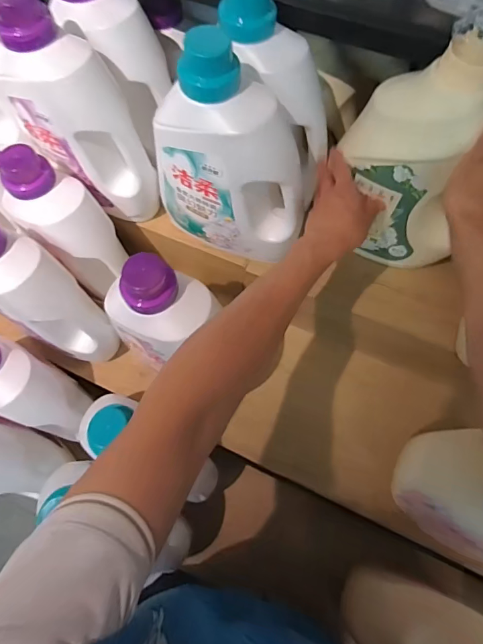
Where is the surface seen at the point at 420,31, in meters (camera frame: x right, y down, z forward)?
(0.239, -0.389, 0.522)

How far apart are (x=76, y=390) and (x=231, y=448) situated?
0.949ft

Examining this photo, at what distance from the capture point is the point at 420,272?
64.5 centimetres

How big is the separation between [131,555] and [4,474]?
470 mm

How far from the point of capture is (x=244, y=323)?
14.29 inches

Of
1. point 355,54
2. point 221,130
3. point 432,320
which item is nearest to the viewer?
point 221,130

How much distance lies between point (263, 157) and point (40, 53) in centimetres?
29.6

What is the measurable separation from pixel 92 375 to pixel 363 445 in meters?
0.480

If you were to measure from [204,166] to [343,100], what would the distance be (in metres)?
0.282

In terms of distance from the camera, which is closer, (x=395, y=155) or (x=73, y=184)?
(x=395, y=155)

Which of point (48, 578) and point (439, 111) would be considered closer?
point (48, 578)

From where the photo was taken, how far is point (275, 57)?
0.469 metres

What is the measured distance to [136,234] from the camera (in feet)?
2.336

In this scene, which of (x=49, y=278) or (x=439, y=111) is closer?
(x=439, y=111)

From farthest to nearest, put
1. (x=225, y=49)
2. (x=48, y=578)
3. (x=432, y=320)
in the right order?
(x=432, y=320)
(x=225, y=49)
(x=48, y=578)

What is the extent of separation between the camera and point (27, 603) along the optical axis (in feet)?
0.761

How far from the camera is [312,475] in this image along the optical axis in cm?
70.6

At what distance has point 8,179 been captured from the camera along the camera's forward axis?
542 mm

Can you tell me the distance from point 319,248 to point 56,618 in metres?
0.346

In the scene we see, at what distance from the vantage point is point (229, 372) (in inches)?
13.90

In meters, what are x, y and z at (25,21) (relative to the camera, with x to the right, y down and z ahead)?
(-0.254, -0.353, 0.447)

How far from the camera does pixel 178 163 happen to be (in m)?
0.512

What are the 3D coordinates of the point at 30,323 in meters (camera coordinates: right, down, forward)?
(-0.308, 0.000, 0.609)
